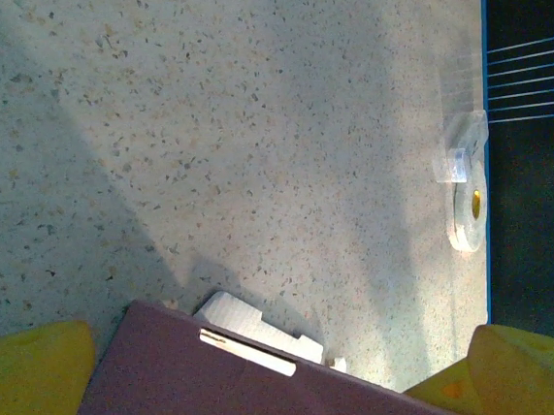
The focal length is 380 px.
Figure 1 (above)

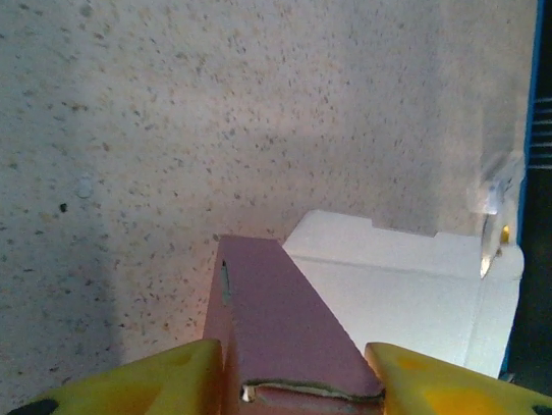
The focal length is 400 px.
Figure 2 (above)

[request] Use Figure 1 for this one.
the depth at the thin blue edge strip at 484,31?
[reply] 58.4 cm
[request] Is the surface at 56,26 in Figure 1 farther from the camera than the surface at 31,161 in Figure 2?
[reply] No
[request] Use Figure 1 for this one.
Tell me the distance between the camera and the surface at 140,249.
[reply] 15.6 cm
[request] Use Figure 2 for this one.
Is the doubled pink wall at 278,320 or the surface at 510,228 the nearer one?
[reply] The doubled pink wall at 278,320
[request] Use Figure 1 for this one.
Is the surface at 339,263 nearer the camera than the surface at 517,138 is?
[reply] Yes
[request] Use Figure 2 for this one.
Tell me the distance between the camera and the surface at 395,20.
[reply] 32.1 cm
